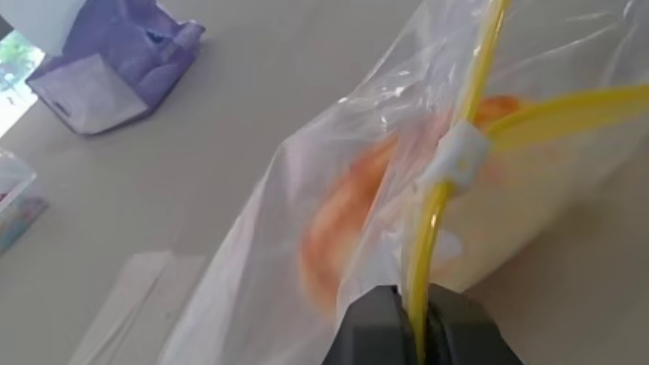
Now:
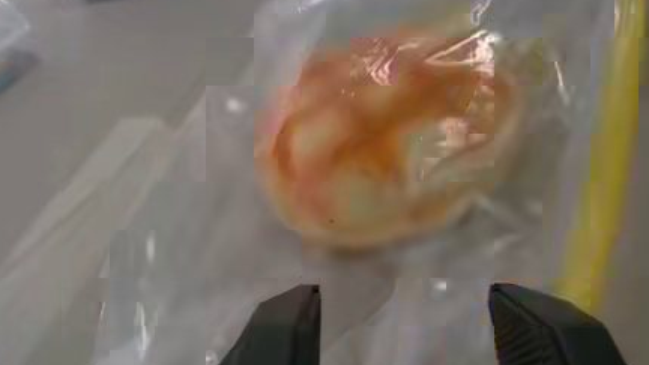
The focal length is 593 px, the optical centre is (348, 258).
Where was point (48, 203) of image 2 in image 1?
[73, 349]
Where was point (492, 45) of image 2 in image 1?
hidden
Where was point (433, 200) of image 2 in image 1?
hidden
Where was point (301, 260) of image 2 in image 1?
out of view
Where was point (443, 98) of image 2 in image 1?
hidden
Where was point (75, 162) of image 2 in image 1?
[95, 304]
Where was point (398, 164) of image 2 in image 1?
hidden
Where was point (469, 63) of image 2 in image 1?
hidden
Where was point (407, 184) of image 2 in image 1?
moved
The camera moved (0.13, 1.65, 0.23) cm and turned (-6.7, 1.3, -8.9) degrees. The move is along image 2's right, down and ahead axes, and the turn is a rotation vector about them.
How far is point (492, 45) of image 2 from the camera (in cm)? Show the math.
Same point in image 1: hidden, so can't triangulate
Depth by eye ≈ 19.5 cm
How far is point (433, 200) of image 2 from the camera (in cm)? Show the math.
Same point in image 1: hidden, so can't triangulate
Depth by eye ≈ 18.2 cm
